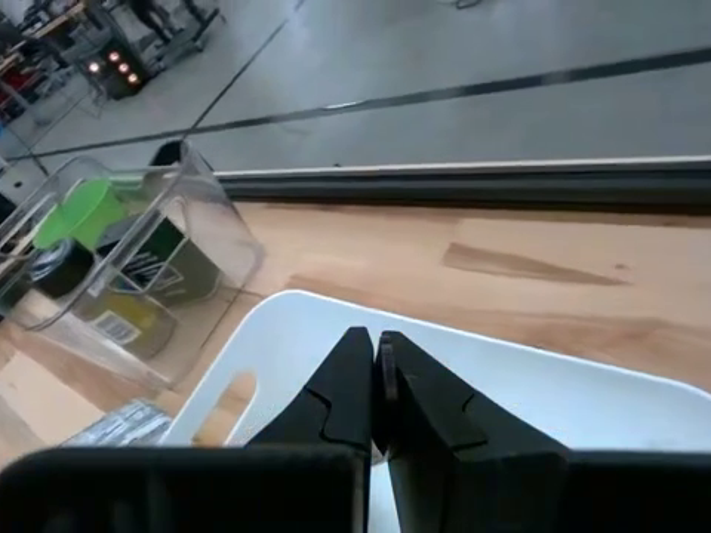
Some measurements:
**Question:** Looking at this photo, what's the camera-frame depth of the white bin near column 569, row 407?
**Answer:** Close to 0.168 meters.

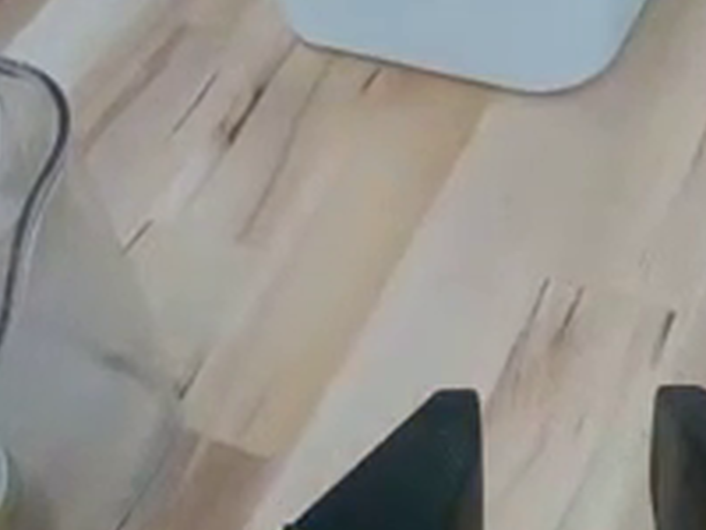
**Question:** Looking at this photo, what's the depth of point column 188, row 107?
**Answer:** Close to 0.408 meters.

